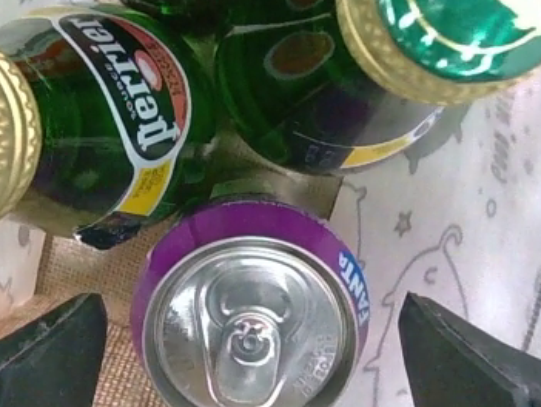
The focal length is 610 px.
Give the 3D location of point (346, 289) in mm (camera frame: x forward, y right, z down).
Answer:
(151, 19, 22)

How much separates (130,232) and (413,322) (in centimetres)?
7.2

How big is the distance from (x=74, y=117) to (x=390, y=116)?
0.06 m

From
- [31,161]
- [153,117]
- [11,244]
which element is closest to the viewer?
[31,161]

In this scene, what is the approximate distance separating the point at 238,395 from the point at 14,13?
0.417 feet

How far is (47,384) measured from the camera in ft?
0.36

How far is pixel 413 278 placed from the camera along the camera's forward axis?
165mm

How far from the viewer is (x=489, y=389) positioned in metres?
0.09

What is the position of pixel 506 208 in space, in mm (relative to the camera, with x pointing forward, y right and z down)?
(132, 51, 1)

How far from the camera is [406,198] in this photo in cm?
19.1

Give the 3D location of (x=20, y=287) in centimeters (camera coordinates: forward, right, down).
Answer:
(22.3, -9.4, 3.2)

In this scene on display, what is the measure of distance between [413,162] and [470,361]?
9.9 cm

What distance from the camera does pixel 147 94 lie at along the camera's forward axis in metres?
0.13

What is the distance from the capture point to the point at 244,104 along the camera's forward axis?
150 mm

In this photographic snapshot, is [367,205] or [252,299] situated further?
[367,205]

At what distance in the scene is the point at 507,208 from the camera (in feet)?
0.43

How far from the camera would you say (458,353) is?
0.11m

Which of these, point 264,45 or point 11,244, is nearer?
point 264,45

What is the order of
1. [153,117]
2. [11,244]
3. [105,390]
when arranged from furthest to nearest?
[11,244]
[105,390]
[153,117]

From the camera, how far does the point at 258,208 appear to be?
0.499 feet

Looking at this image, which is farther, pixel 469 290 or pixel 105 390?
pixel 105 390

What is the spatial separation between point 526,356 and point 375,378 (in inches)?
2.40

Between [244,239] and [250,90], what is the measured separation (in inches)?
1.39
